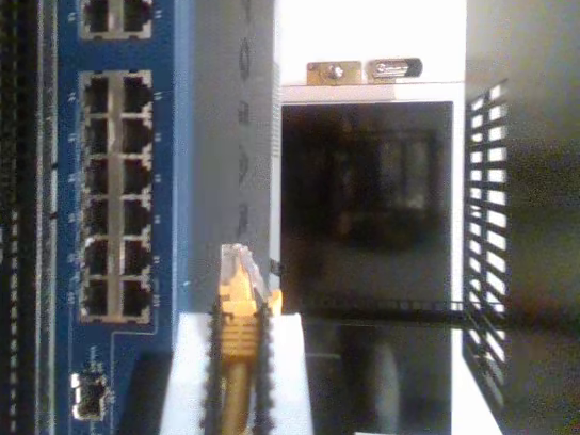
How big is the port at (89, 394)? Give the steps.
True size ≈ 1.7 cm
Edge pixels: (89, 373), (89, 420)
Size in the image = 420 - 373 = 47 px
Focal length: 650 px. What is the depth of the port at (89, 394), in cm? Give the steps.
Depth = focal length × true size / size in the image = 650 × 1.7 / 47 = 23.5 cm
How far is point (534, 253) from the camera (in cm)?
36.3
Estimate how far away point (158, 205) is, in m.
0.23
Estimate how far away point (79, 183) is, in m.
0.23
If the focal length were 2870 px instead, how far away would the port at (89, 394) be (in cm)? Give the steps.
Depth = focal length × true size / size in the image = 2870 × 1.7 / 47 = 103.8 cm
